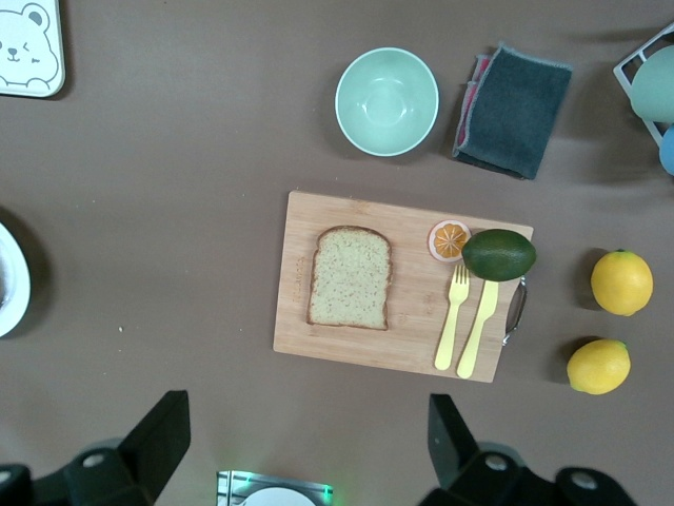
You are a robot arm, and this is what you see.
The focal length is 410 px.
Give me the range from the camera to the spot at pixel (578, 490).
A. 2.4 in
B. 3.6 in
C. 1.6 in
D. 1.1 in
B
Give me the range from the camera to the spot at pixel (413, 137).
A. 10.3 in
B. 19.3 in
B
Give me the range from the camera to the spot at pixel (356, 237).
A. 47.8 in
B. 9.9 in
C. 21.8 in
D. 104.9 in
C
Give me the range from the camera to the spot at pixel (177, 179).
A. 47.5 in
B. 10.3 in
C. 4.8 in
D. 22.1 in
D
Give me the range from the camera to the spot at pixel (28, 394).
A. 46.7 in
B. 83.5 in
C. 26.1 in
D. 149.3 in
C
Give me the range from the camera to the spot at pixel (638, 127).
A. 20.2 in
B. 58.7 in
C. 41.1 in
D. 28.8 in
A
